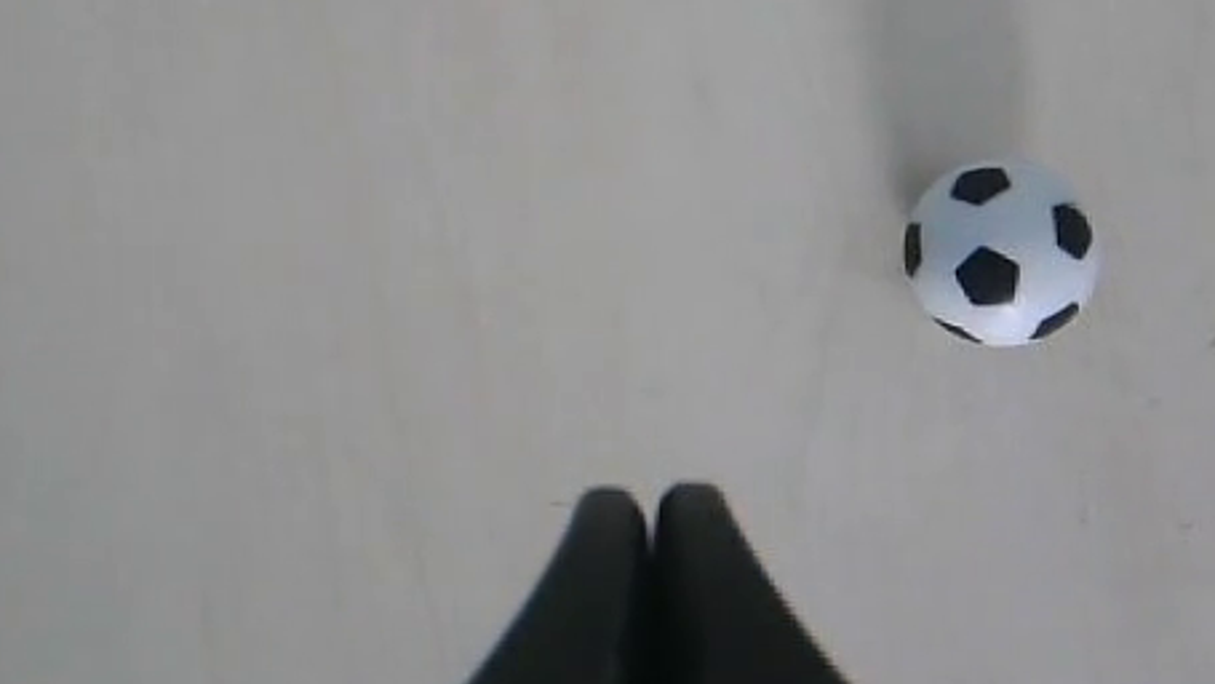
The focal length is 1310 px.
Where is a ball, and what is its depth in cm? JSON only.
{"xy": [1002, 252], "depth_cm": 23.6}
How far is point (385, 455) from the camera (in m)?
0.25
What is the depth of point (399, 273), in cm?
25.2
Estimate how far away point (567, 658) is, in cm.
8.6
